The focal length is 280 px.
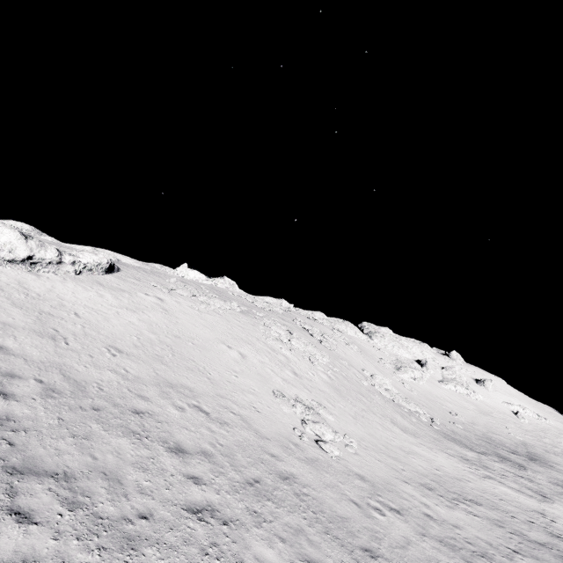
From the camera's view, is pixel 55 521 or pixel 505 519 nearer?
pixel 55 521

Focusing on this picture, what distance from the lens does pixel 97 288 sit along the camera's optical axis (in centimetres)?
2075

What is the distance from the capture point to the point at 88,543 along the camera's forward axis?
5363 mm

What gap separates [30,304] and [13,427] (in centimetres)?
994

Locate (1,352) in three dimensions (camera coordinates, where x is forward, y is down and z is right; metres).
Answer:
(9.85, 2.48, -9.81)

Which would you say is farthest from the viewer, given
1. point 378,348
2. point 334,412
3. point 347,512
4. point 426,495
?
point 378,348

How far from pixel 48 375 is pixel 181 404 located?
485 centimetres

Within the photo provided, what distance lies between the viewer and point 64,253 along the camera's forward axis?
20.7m

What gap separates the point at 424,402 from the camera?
4184 cm

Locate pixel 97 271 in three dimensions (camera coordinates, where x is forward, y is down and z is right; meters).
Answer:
(23.03, -0.83, -15.08)

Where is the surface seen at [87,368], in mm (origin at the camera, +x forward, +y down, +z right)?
(11344, 3492, -7817)

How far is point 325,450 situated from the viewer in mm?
14008

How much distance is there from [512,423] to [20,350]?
74131mm

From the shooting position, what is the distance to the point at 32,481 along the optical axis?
601 centimetres

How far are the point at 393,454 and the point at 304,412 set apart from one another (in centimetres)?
663

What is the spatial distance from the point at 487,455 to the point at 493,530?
1871 centimetres

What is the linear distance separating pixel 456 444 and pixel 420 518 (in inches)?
754

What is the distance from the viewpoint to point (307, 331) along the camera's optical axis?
38.2 metres

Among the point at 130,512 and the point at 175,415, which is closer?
the point at 130,512

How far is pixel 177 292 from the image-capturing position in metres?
27.1

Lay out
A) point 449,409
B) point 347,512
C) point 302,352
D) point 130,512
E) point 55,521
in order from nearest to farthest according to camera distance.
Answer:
point 55,521
point 130,512
point 347,512
point 302,352
point 449,409

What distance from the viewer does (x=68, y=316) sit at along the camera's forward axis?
15.1m

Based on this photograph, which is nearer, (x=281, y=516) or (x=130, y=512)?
(x=130, y=512)
